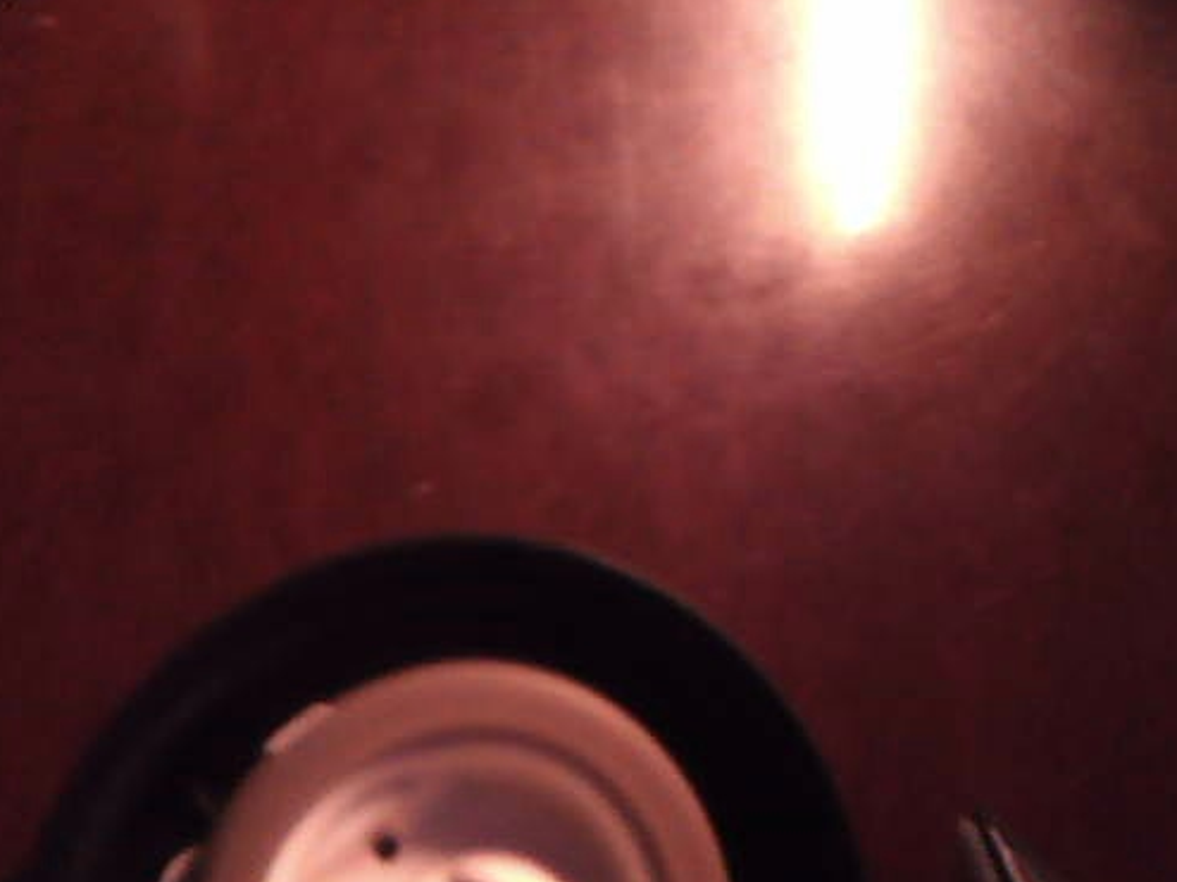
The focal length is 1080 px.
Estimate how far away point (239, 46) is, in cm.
14.3
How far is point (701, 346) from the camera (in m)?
0.147
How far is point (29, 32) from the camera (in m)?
0.136
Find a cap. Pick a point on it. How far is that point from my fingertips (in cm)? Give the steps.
Where the fingertips would meet: pixel (543, 831), depth: about 9.6 cm
Cap: pixel (468, 797), depth: about 8.5 cm
Ahead = object depth - fingertip depth = 8.5 - 9.6 = -1.1 cm
Right of the fingertips: about -0.5 cm
Down from the fingertips: about -0.7 cm
Distance = sqrt(ahead^2 + right^2 + down^2) = sqrt((-1.1)^2 + (-0.5)^2 + (-0.7)^2) = 1.4 cm
